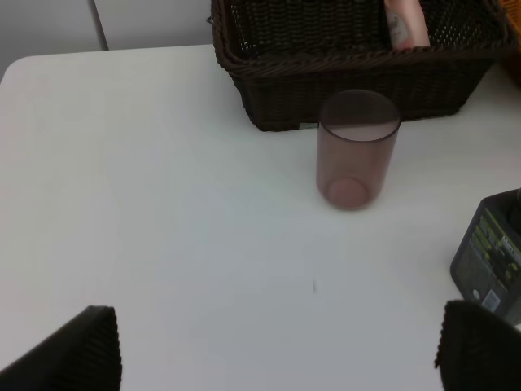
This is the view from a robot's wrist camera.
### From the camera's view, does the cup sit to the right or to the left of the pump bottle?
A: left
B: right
A: left

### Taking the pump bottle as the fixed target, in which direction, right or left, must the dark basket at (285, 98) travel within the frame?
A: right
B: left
A: right

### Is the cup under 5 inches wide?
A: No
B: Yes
B: Yes

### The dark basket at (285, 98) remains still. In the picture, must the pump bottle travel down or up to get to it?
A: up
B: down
A: up

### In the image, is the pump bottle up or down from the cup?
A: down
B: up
A: down

